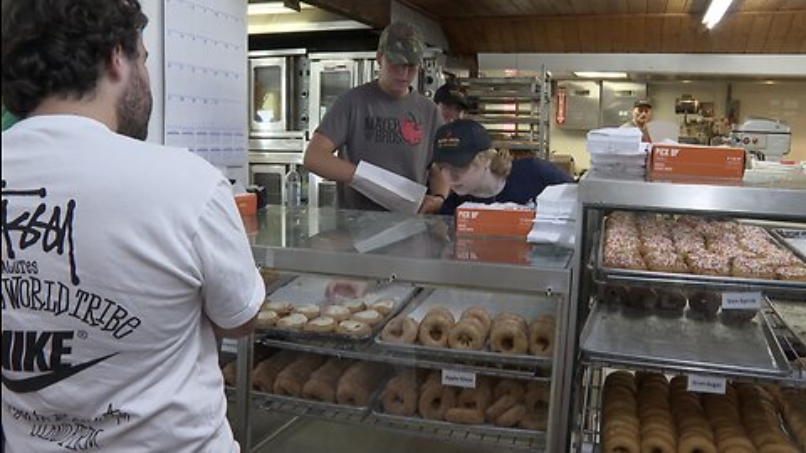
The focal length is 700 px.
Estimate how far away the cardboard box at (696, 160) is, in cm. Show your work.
Edge pixels: (647, 162), (746, 164)
Actual span ≈ 22.8 cm
Span in pixels = √((746 - 647)² + (164 - 162)²) = 99 px
Depth = focal length × actual span / span in pixels = 700 × 22.8 / 99 = 161.2 cm
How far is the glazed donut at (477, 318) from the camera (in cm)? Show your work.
Edge pixels: (461, 312), (491, 325)
Actual span ≈ 7.9 cm
Span in pixels = √((491 - 461)² + (325 - 312)²) = 33 px
Depth = focal length × actual span / span in pixels = 700 × 7.9 / 33 = 167.6 cm
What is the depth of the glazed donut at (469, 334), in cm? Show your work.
Edge pixels: (449, 334), (487, 334)
Actual span ≈ 9.1 cm
Span in pixels = 487 - 449 = 38 px
Depth = focal length × actual span / span in pixels = 700 × 9.1 / 38 = 167.6 cm
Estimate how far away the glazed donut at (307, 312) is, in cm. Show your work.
Edge pixels: (293, 311), (320, 311)
Actual span ≈ 7.2 cm
Span in pixels = 320 - 293 = 27 px
Depth = focal length × actual span / span in pixels = 700 × 7.2 / 27 = 186.7 cm
